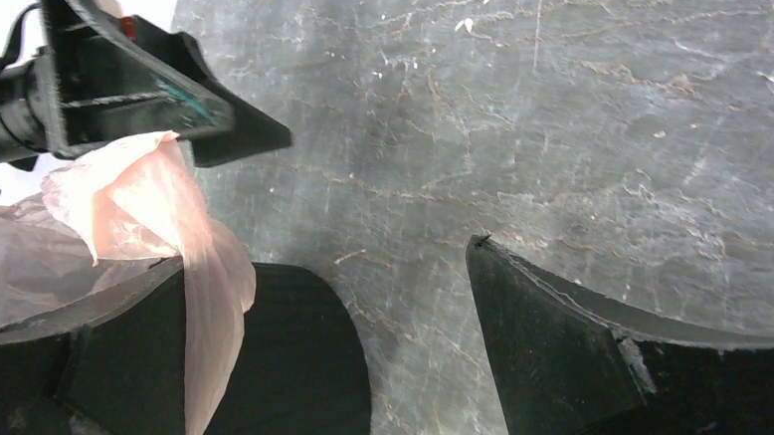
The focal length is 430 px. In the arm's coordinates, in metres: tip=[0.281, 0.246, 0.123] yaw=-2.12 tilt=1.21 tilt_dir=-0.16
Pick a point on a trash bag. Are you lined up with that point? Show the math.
Trash bag: pixel (121, 198)
Spot straight below the gripper: (501, 252)
Gap right in the image: about -0.024 m
Gap up in the image: about 0.012 m
Image right, in the arm's axes = (cos(yaw), sin(yaw)) = (cos(-2.12), sin(-2.12)) = (-0.522, -0.853)
Image up, in the arm's axes = (-sin(yaw), cos(yaw)) = (0.853, -0.522)
Move = gap right * image right + gap up * image up = -0.024 * (-0.522, -0.853) + 0.012 * (0.853, -0.522) = (0.023, 0.014) m
Goal = tip + move = (0.281, 0.246) + (0.023, 0.014) = (0.304, 0.260) m
Length of the move = sqrt(0.023^2 + 0.014^2) = 0.027 m
Lined up (within 0.02 m)? 0.027 >= 0.02, so no
